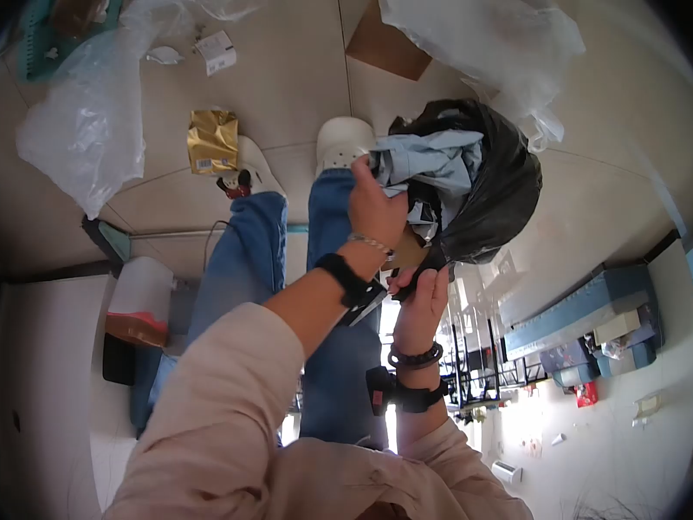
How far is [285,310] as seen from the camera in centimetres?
26.2

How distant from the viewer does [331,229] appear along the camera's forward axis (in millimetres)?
532

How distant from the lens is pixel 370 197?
299 mm

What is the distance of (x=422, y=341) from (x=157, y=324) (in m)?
0.948

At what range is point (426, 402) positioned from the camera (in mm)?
283

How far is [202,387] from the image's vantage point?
0.492ft

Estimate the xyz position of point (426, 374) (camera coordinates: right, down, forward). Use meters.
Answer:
(0.095, 0.134, 0.283)

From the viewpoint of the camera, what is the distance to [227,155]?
431 mm

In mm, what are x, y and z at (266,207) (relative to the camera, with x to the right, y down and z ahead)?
(-161, -107, 515)

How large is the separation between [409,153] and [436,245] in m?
0.108

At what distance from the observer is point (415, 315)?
0.288m

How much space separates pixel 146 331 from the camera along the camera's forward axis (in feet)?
2.422

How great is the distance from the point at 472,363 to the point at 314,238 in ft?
12.267

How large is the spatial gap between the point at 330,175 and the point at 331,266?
0.952ft

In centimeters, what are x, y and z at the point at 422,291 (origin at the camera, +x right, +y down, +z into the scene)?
(8.5, 3.4, 28.7)

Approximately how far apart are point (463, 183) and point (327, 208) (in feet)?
0.937

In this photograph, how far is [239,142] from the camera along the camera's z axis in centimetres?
44.2

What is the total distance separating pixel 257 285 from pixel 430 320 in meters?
0.302
